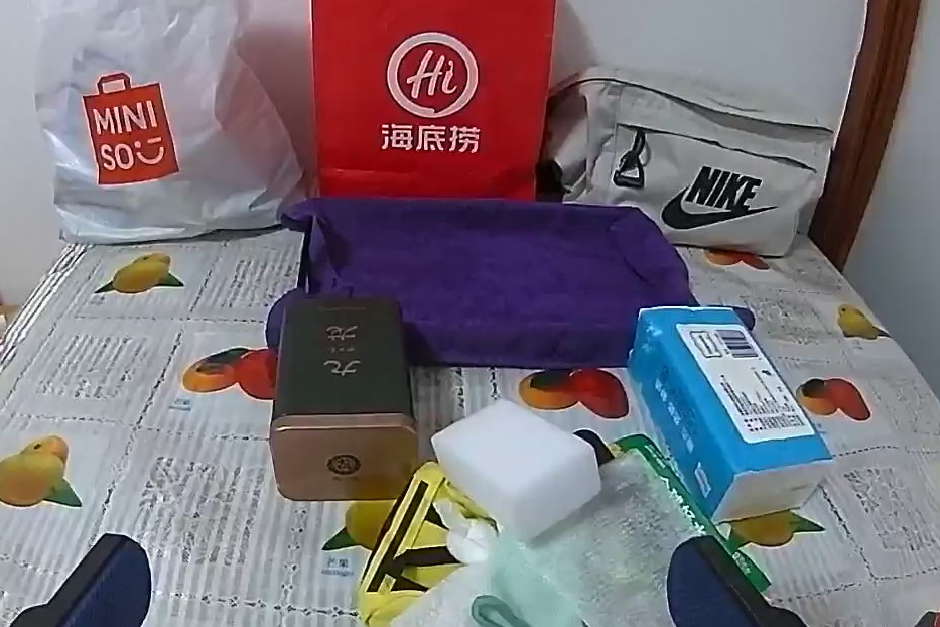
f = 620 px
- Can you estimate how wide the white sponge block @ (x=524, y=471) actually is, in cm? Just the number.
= 5.7
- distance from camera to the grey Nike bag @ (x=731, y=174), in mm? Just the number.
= 583
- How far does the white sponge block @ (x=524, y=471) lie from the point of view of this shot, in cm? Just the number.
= 27.7
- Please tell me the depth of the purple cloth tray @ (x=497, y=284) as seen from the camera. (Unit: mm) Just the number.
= 545
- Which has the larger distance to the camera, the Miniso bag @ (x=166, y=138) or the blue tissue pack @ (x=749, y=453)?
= Miniso bag
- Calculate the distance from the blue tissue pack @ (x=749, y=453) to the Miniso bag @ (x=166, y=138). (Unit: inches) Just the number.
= 20.1
